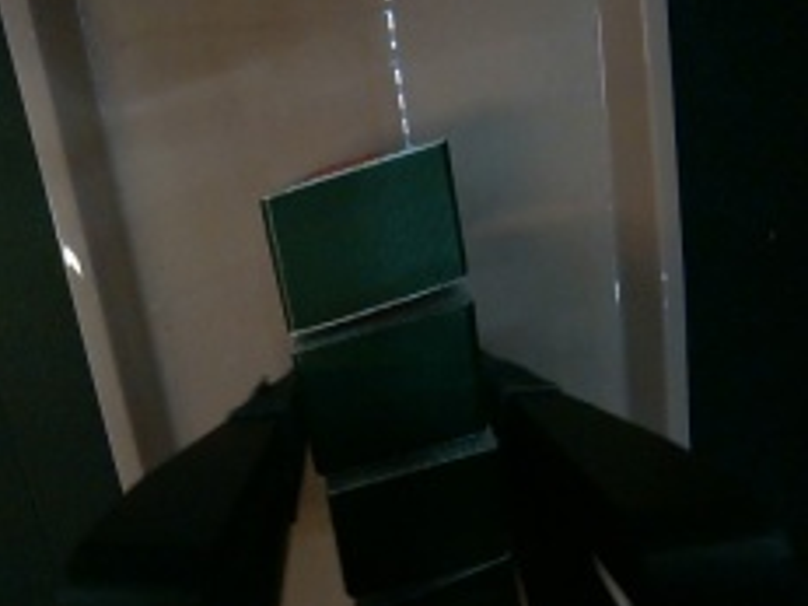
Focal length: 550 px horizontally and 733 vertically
How far off is the tray from whoever took this picture?
A: 115.6 cm B: 57.3 cm C: 28.4 cm D: 14.1 cm
Answer: D
what depth is the sushi roll at
A: 22.4 cm B: 10.9 cm
Answer: B
Report the longest visible dimension of the sushi roll.
A: 3.7 cm B: 2.0 cm
Answer: A
